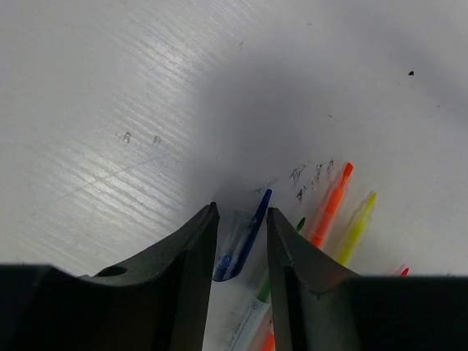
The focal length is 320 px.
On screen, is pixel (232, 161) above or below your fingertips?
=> Above
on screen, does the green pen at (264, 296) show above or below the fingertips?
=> Below
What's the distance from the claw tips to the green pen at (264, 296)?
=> Approx. 4.6 cm
